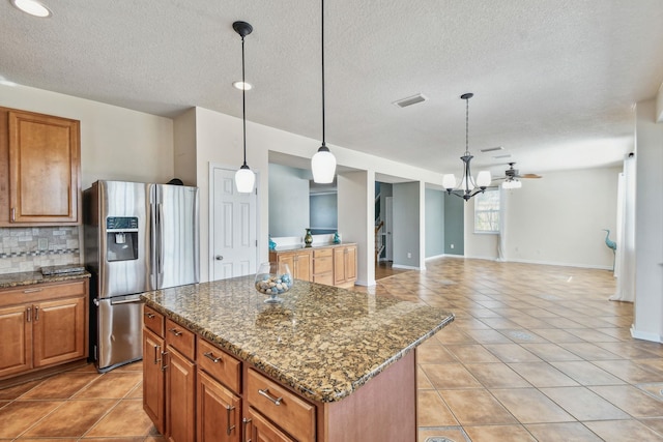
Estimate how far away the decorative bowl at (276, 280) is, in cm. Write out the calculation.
Endpoints: (273, 262), (273, 303)
Actual size ≈ 23.5 cm
Apparent size = 303 - 262 = 41 px
Focal length ≈ 310 px
Depth = focal length · actual size / apparent size = 310 · 23.5 / 41 = 177.7 cm
